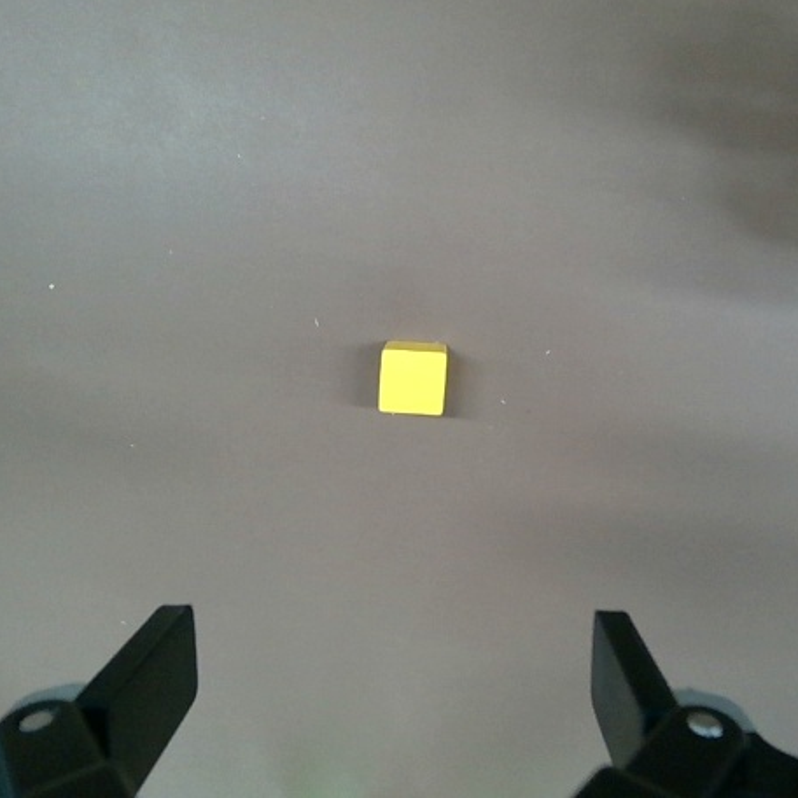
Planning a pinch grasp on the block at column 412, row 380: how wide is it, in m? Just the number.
0.052

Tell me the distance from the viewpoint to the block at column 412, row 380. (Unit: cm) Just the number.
51.3

